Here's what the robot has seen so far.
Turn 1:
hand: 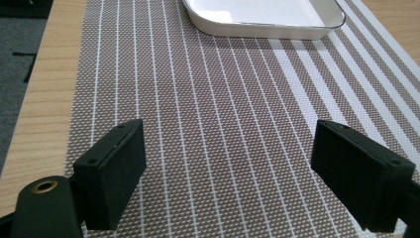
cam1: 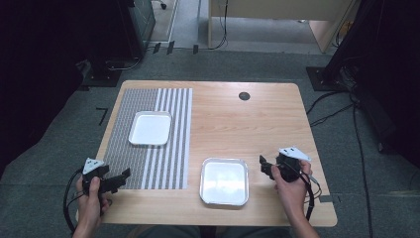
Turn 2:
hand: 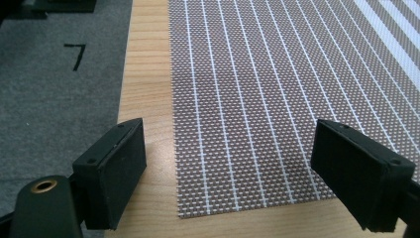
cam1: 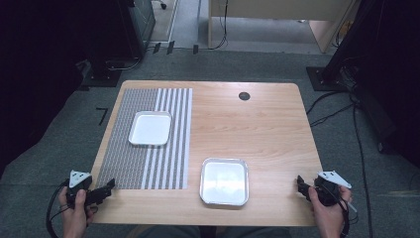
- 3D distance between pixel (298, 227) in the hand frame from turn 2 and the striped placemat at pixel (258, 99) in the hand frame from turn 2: 67 millimeters
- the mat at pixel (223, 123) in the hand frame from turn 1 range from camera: 141 millimeters
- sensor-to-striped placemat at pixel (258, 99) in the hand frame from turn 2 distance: 123 millimeters
